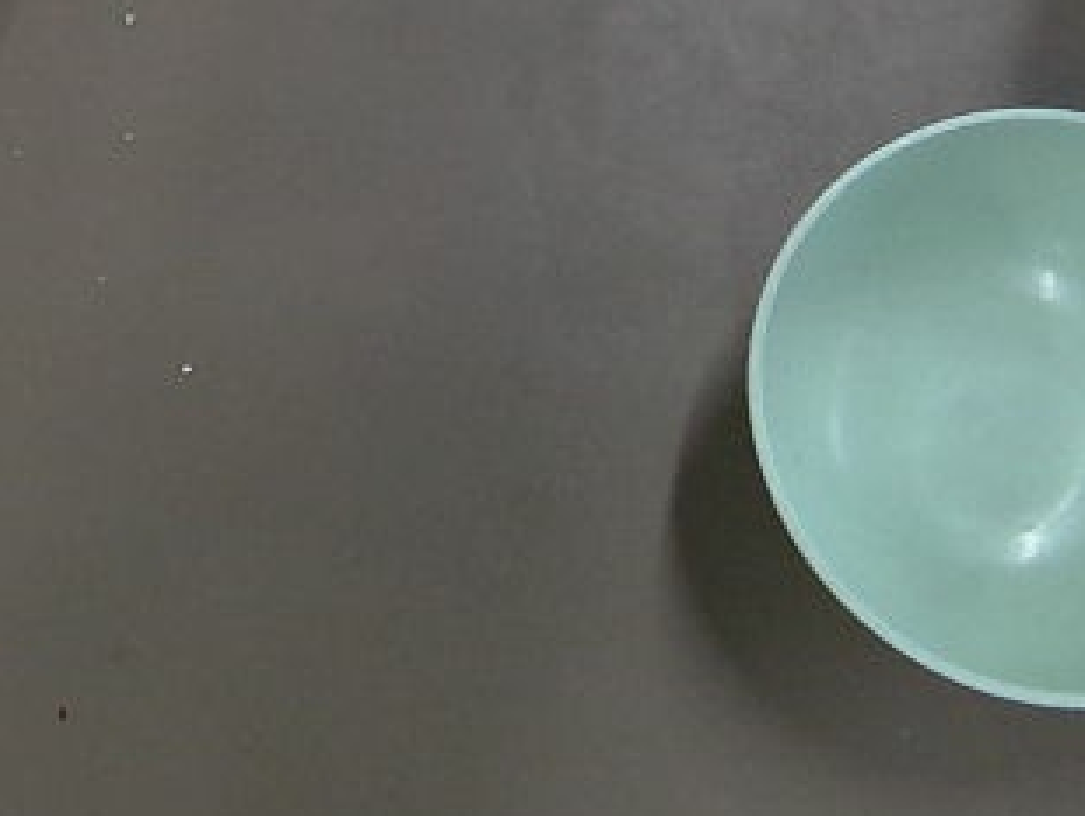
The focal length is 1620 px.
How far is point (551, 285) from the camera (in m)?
0.432
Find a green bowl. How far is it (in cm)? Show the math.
Position in the image: (1062, 408)
Edges: (1058, 113), (1058, 705)
Size in the image = 705 − 113 = 592 px
Real size ≈ 13.4 cm
Distance from the camera = focal length × real size ÷ size in the image = 1620 × 13.4 ÷ 592 = 36.7 cm
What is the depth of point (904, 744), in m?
0.398
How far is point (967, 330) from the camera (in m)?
0.409
